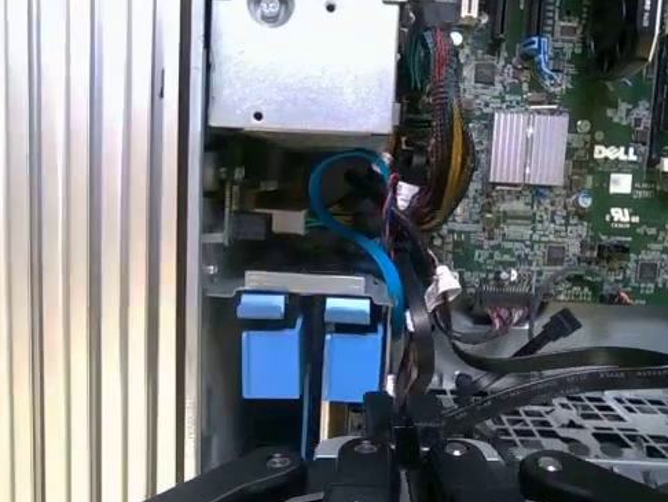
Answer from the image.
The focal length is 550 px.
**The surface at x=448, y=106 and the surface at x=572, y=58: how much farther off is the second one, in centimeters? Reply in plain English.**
Taking the surface at x=448, y=106 as the reference, the surface at x=572, y=58 is farther away by 6.6 centimeters.

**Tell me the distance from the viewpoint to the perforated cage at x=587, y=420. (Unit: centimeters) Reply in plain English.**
The distance from the camera to the perforated cage at x=587, y=420 is 30.2 centimeters.

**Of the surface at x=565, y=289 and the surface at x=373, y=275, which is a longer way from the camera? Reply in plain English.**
In terms of distance to the camera, between the surface at x=565, y=289 and the surface at x=373, y=275 the larger belongs to the surface at x=565, y=289.

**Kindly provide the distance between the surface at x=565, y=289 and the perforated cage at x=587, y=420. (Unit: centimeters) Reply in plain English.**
Taking depth into account, the surface at x=565, y=289 and the perforated cage at x=587, y=420 are 7.7 centimeters apart.

